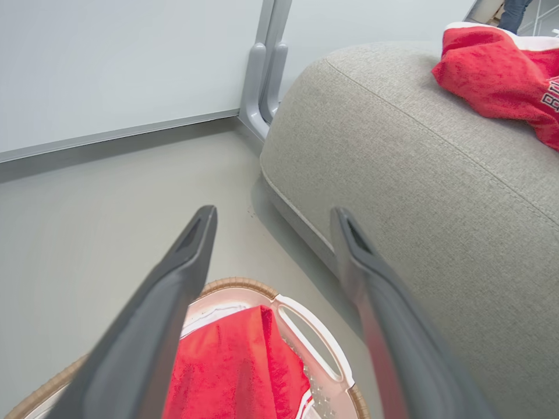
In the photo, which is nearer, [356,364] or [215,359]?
[215,359]

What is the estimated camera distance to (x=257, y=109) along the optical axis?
69.3cm

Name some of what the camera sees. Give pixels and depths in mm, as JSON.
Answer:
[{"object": "garment", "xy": [234, 367], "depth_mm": 254}]

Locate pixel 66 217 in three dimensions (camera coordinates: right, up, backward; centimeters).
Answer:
(-36.5, -1.4, -46.5)

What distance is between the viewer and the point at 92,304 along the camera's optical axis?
0.398 m

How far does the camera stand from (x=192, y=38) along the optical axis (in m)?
0.495

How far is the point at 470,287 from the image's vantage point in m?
0.308

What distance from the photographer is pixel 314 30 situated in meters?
0.674

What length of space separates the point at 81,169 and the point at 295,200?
0.430 metres

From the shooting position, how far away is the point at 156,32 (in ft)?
1.470

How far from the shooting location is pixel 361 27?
77.9 centimetres

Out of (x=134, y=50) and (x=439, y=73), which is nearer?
(x=439, y=73)

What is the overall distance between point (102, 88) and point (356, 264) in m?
0.541

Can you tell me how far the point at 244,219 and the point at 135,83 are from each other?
1.054 feet

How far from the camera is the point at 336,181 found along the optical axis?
388 millimetres

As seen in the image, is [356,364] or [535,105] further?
[356,364]

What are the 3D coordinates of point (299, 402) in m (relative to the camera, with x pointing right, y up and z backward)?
(0.021, -0.199, -0.298)

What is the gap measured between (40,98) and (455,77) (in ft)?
1.880
